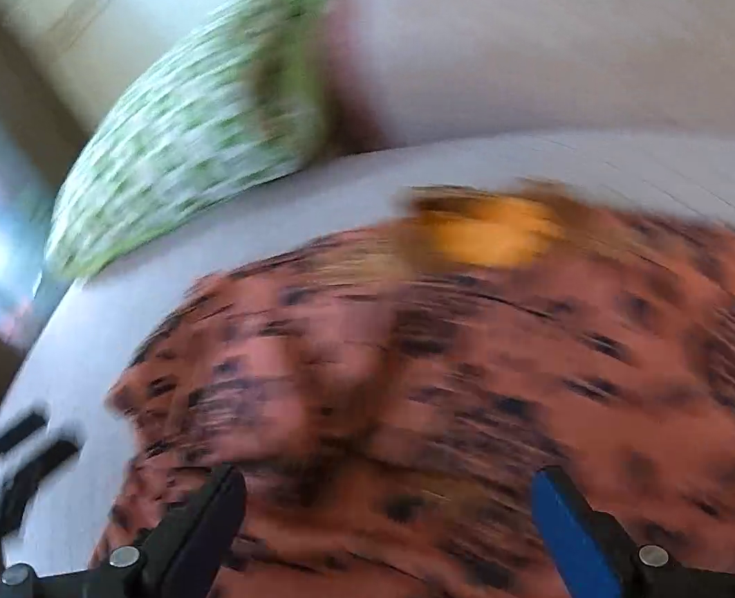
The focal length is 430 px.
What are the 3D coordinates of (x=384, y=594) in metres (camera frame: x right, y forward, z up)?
(0.007, 0.172, -0.143)

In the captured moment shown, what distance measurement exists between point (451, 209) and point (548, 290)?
0.112 m

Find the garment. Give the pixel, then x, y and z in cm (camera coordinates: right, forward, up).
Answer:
[516,403], at (8.2, 22.0, -5.7)

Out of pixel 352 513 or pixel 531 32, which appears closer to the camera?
pixel 352 513

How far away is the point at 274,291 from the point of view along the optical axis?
0.366 m

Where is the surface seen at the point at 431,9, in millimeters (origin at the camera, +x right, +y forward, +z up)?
(72, 420, 349)

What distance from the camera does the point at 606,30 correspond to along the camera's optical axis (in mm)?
335

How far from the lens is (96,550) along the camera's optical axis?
23.0 cm

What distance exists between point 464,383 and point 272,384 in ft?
0.450

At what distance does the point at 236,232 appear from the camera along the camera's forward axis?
0.476 meters

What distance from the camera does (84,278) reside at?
2.036 ft

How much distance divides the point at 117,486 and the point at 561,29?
61.3 cm

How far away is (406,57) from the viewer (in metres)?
0.455

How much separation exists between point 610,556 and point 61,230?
749mm

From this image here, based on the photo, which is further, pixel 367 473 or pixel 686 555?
pixel 367 473

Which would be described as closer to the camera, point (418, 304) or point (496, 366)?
point (496, 366)

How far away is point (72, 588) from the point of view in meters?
0.053

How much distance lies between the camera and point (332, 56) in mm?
504
